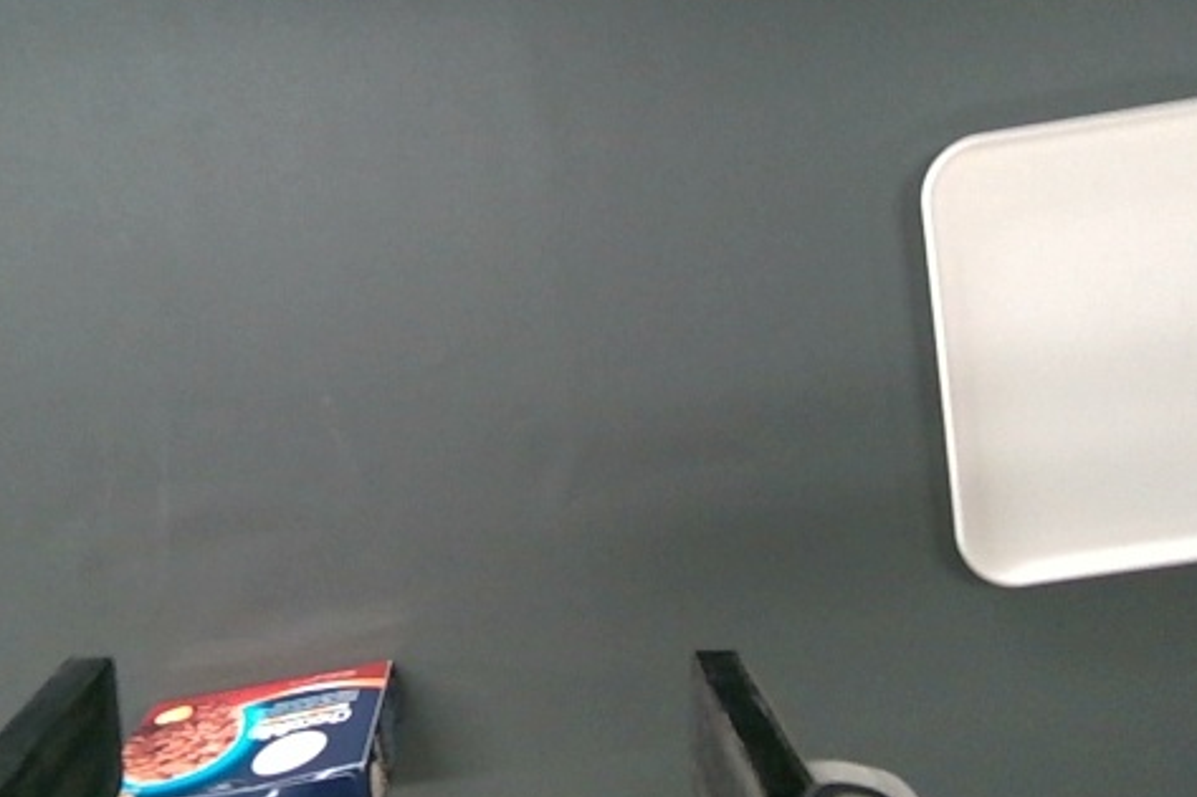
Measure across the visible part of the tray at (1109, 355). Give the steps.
Actual span ≈ 24.0 cm
Opposite edges: (1091, 116), (1138, 567)
Apparent span = √((1138 - 1091)² + (567 - 116)²) = 453 px
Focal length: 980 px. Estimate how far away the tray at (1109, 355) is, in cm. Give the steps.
Distance = focal length × actual span / apparent span = 980 × 24.0 / 453 = 51.9 cm
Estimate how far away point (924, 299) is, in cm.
50.6
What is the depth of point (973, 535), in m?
0.522
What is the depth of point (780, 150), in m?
0.496
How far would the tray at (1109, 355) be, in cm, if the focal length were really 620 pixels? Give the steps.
Distance = focal length × actual span / apparent span = 620 × 24.0 / 453 = 32.8 cm
